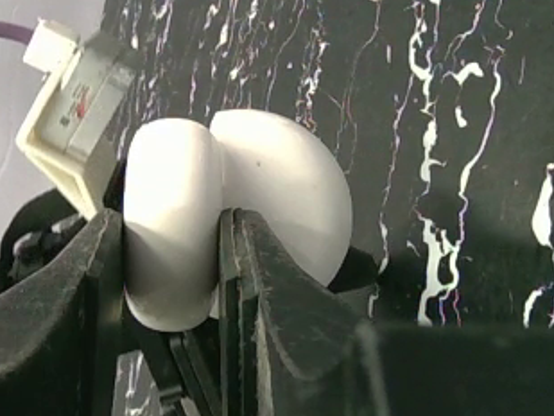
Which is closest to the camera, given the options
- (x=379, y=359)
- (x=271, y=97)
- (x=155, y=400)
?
(x=379, y=359)

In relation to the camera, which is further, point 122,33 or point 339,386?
point 122,33

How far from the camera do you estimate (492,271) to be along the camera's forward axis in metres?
0.293

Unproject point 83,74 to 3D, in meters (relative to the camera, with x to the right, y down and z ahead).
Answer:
(-0.070, -0.048, 0.246)

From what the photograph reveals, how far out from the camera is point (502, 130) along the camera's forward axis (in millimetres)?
298

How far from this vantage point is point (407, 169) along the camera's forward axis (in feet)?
1.133

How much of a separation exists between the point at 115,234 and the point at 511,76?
0.222m

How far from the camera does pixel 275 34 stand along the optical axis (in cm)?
48.4

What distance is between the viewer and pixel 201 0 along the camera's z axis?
2.025ft

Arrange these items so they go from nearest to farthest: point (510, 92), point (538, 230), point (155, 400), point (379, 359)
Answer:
point (379, 359) < point (538, 230) < point (510, 92) < point (155, 400)

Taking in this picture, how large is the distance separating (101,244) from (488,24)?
0.247m

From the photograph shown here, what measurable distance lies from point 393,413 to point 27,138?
9.19 inches

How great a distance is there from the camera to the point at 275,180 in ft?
0.493

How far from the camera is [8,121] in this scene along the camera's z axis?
35.66 inches

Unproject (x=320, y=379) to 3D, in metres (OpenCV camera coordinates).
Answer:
(0.003, 0.011, 0.048)

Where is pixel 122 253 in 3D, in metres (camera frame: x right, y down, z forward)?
(-0.029, 0.009, 0.133)

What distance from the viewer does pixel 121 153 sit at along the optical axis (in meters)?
0.750

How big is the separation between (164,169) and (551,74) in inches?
7.79

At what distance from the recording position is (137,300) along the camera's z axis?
14.2 centimetres

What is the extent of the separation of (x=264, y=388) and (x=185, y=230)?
0.060 meters

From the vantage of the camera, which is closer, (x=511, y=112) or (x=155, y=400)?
(x=511, y=112)

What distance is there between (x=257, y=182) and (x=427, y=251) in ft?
0.632

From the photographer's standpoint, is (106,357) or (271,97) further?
(271,97)
